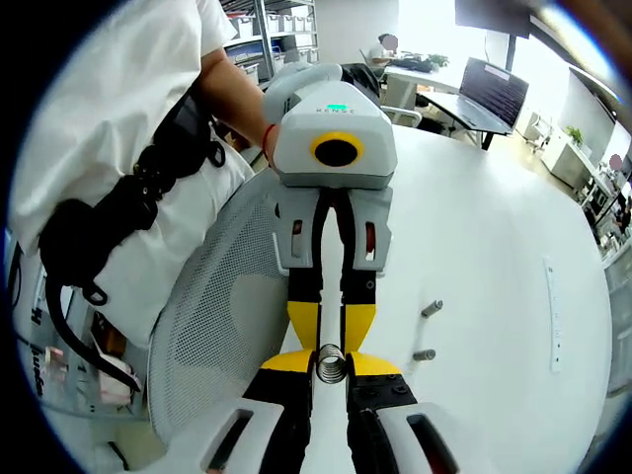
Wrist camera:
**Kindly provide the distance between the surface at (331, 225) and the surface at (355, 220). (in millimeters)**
Looks like 265 millimeters.

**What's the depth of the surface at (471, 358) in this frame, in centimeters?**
I'd estimate 25.1 centimeters.

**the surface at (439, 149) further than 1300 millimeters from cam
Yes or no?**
no

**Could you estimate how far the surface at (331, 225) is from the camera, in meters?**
About 0.402 meters.

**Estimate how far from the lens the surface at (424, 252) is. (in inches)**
It's roughly 14.1 inches from the lens.

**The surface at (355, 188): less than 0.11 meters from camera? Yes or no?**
no

